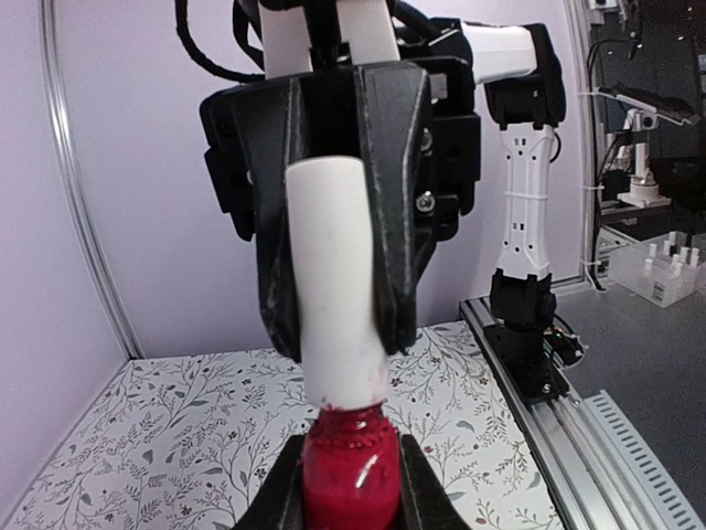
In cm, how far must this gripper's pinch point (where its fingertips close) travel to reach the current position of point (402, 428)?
39.2

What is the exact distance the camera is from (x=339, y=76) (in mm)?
105

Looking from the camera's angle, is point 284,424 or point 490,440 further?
point 284,424

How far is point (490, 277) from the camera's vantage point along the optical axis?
71.5 centimetres

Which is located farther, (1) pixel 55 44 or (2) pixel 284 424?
(1) pixel 55 44

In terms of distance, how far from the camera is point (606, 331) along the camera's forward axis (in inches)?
20.44

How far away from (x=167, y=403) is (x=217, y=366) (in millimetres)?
125

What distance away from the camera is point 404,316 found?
64mm

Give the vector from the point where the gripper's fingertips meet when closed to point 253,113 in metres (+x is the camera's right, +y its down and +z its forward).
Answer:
(-0.026, -0.092, 0.001)

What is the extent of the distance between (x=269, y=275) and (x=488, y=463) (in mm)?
406

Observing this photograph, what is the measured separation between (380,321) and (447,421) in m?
0.44

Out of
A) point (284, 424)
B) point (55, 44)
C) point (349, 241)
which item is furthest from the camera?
point (55, 44)

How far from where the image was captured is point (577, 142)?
60.7 cm

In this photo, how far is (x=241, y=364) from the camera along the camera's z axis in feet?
2.12

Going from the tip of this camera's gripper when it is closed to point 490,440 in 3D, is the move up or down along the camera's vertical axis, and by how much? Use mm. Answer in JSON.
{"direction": "down", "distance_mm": 162}

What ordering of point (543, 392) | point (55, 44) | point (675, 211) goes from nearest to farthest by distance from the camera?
1. point (543, 392)
2. point (55, 44)
3. point (675, 211)

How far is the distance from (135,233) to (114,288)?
5.85 inches

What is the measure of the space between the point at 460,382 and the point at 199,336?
0.54 m

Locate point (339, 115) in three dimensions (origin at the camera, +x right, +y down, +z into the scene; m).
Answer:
(-0.003, -0.045, 0.113)

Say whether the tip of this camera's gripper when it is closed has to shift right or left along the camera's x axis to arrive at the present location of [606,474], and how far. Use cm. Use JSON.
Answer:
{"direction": "right", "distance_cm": 27.4}

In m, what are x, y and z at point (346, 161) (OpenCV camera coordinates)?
(0.000, -0.017, 0.064)

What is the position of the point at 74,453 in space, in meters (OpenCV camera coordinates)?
(-0.442, 0.311, 0.438)

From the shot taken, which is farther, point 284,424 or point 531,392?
point 284,424

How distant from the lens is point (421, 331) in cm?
65.6

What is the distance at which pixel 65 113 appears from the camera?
1.920 feet

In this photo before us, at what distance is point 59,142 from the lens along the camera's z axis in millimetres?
588
